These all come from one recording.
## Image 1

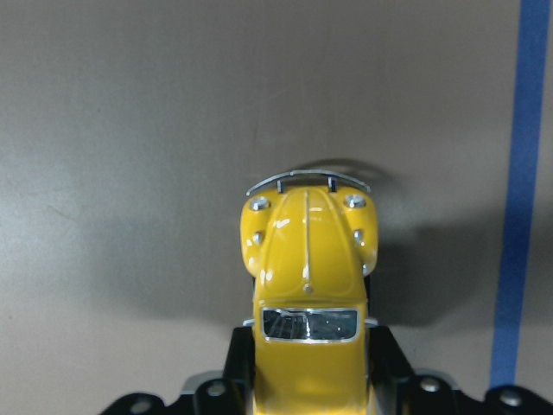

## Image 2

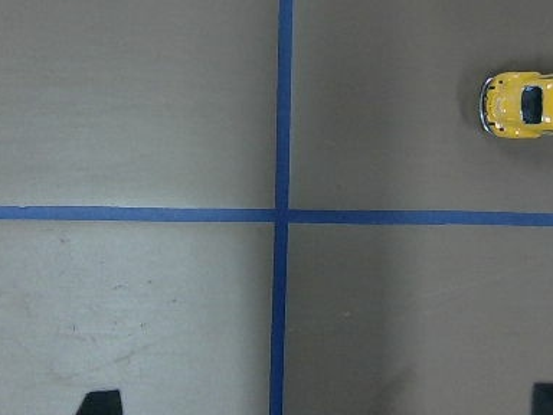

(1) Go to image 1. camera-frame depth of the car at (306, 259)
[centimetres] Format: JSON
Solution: {"result_cm": 12.6}
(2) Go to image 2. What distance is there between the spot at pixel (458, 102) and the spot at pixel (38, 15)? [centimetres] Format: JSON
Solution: {"result_cm": 31.1}
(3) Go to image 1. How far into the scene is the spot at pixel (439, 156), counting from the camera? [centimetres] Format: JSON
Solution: {"result_cm": 15.1}
